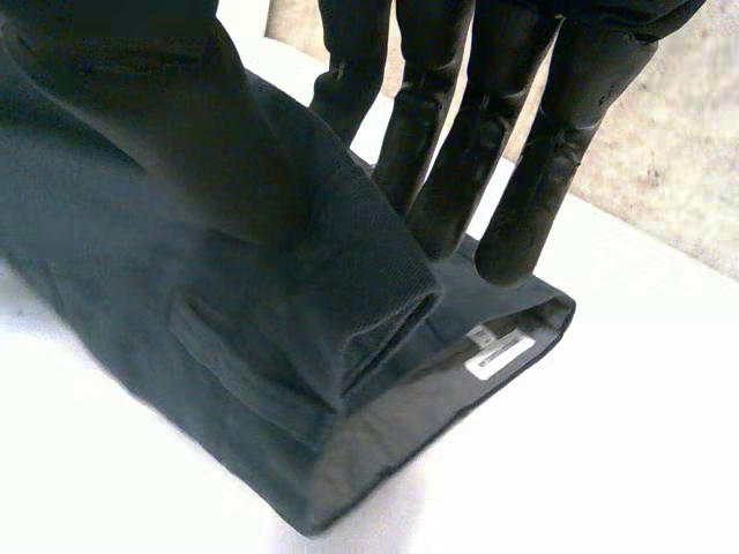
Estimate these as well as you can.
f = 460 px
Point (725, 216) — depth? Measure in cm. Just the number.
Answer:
58.6
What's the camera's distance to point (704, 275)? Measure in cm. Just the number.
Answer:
58.4
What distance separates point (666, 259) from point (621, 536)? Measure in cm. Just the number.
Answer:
47.0
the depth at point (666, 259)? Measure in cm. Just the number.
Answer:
58.6
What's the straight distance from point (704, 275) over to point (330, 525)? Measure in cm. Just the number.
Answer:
60.9
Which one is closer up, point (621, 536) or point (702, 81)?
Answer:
point (621, 536)
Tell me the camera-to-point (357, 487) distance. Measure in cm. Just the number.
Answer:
20.5
